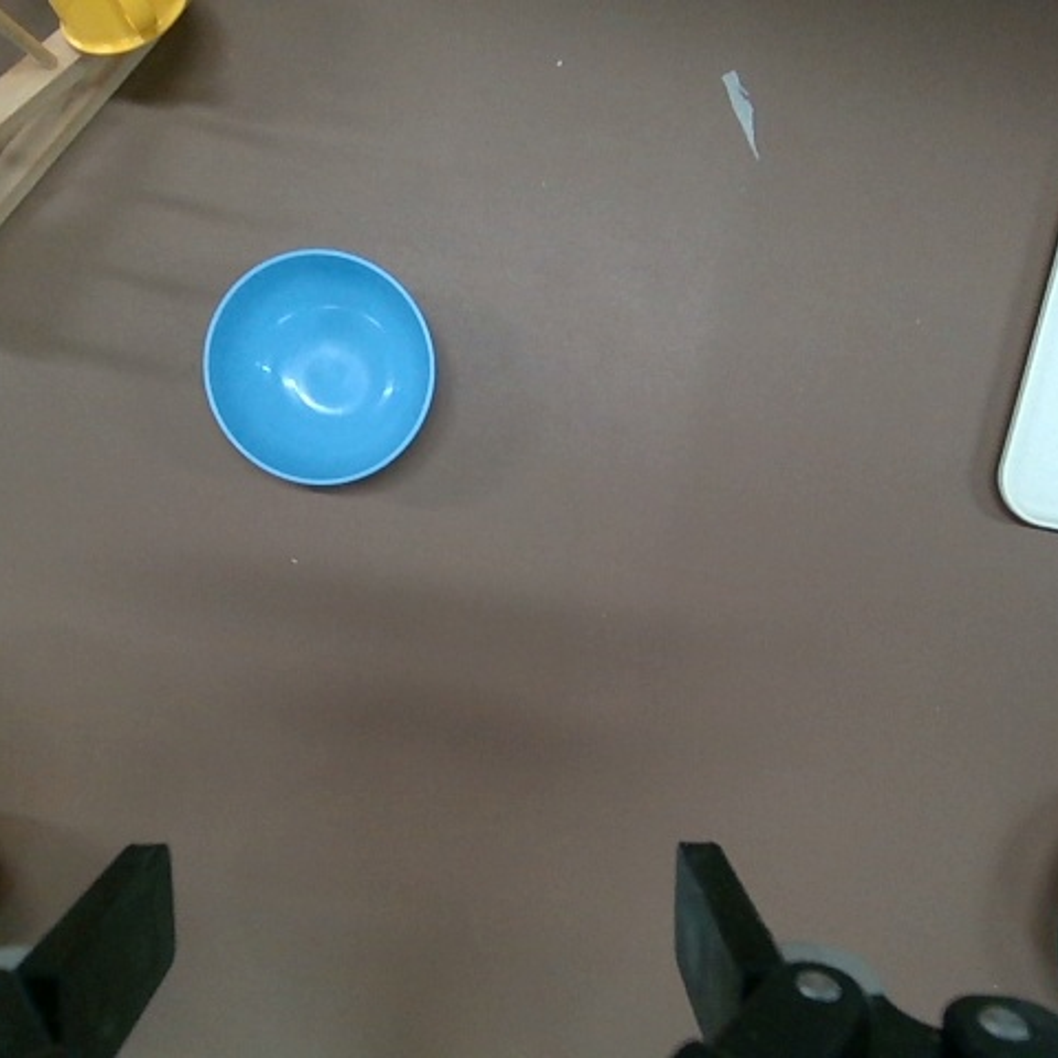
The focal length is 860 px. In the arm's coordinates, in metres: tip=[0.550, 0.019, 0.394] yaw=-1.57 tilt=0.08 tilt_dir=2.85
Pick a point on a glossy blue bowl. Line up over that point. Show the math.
Glossy blue bowl: pixel (320, 351)
Spot straight below the gripper: (479, 533)
Offset right in the picture ≈ -0.097 m
Offset up in the picture ≈ 0.118 m
Picture right, in the arm's axes = (cos(yaw), sin(yaw)) = (cos(-1.57), sin(-1.57)) = (0.001, -1.000)
Picture up, in the arm's axes = (-sin(yaw), cos(yaw)) = (1.000, 0.001)
Move = offset right × picture right + offset up × picture up = -0.097 × (0.001, -1.000) + 0.118 × (1.000, 0.001) = (0.118, 0.097) m
New position = tip + move = (0.550, 0.019) + (0.118, 0.097) = (0.668, 0.116) m
Distance to move = √(0.118² + 0.097²) = 0.153 m
Lined up before moving (within 0.02 m)? 0.153 ≥ 0.02, so no
